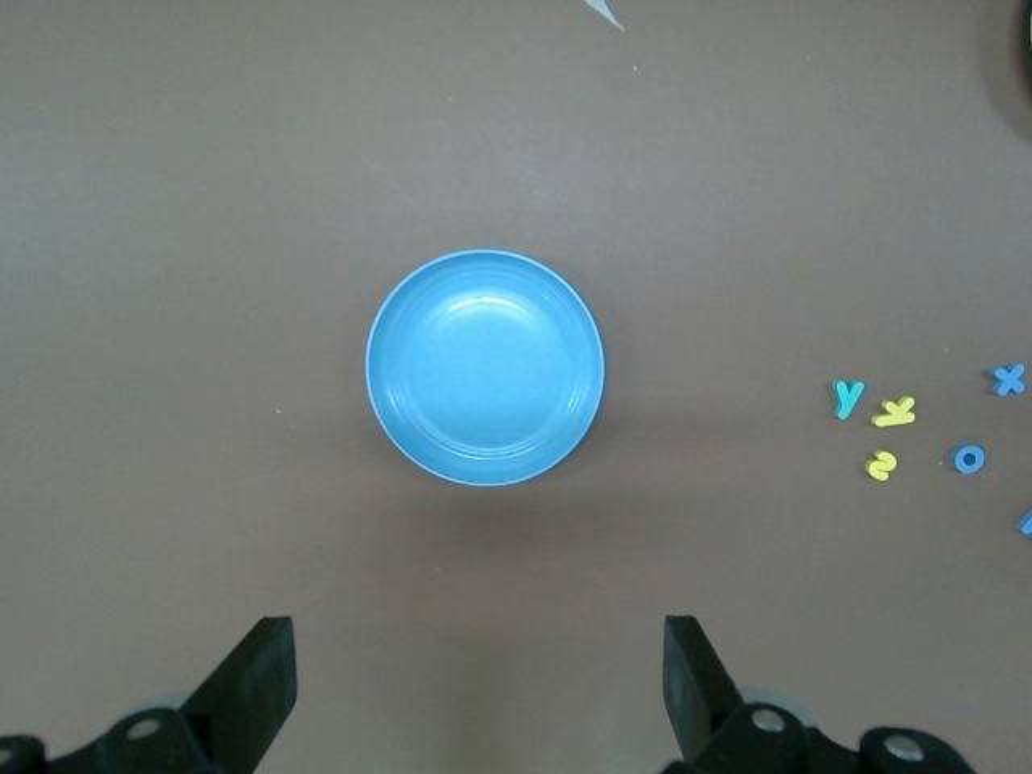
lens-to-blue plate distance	21.0 inches.
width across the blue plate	7.8 inches.
